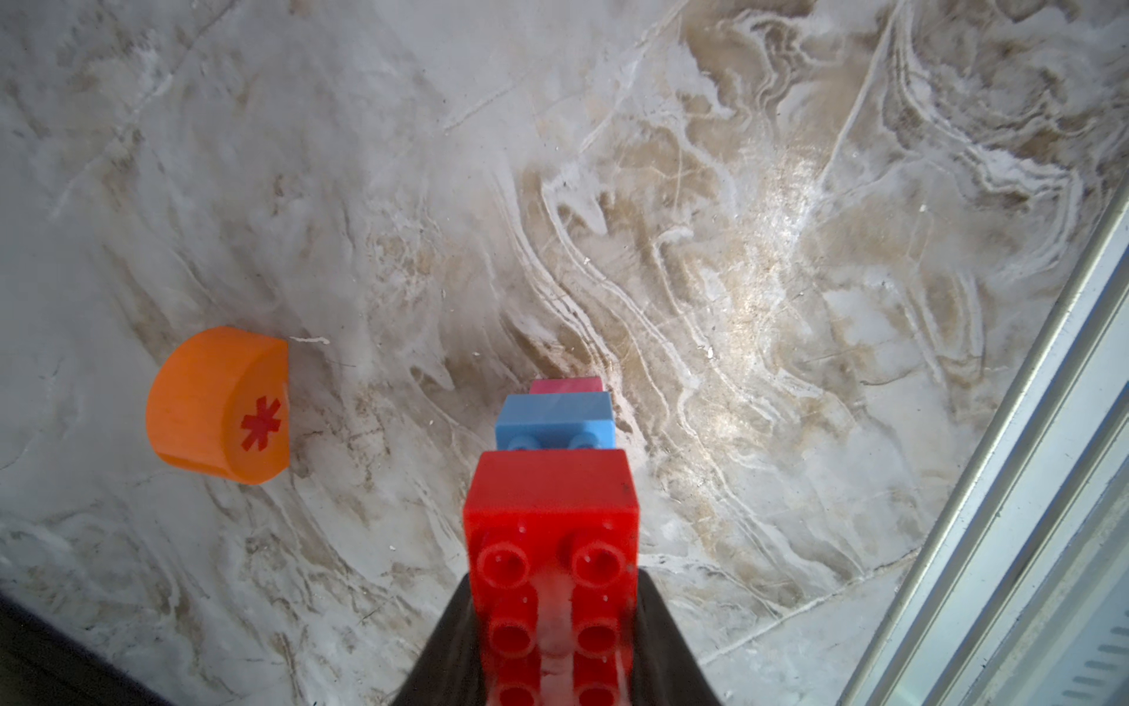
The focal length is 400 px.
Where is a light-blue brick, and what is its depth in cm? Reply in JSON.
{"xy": [552, 422], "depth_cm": 10.1}
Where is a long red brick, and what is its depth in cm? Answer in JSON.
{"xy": [550, 507], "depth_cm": 7.0}
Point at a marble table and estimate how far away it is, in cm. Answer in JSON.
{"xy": [763, 243], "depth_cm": 15.9}
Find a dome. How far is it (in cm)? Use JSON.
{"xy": [207, 403], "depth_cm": 15.6}
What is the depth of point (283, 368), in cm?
18.3
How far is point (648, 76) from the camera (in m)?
0.144
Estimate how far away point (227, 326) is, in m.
0.183
